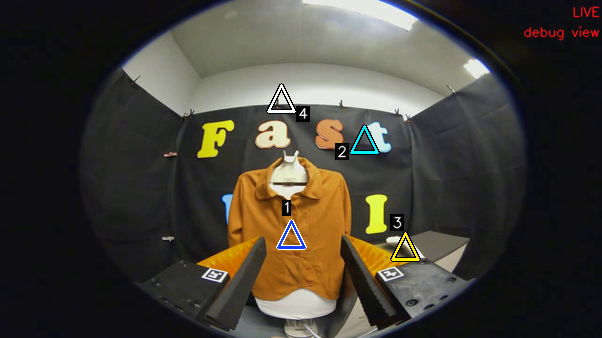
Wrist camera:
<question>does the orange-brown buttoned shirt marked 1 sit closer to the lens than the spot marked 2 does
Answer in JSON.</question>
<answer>{"answer": true}</answer>
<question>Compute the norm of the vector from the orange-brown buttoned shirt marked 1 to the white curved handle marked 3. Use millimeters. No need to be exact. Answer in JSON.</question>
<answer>{"answer_mm": 422}</answer>
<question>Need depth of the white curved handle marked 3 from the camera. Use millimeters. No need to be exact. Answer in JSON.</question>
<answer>{"answer_mm": 415}</answer>
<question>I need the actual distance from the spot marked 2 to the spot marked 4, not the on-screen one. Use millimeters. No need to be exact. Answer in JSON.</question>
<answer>{"answer_mm": 799}</answer>
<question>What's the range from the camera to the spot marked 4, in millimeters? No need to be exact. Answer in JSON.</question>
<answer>{"answer_mm": 1164}</answer>
